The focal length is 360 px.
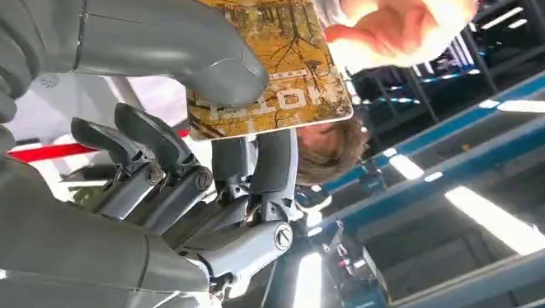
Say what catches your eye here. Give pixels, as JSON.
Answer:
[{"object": "yellow-brown printed card", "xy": [269, 48]}]

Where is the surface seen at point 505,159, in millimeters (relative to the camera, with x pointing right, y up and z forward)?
(2202, -51, 3423)

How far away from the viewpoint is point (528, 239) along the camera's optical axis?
2.305 meters

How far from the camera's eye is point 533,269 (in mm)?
2063

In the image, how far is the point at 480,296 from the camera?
210.1cm

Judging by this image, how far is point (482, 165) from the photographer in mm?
3461

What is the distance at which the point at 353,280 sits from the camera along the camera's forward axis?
7.163ft

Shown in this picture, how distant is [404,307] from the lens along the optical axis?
7.156 ft

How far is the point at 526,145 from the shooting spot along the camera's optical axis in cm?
336.9

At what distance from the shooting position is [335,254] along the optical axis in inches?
88.66
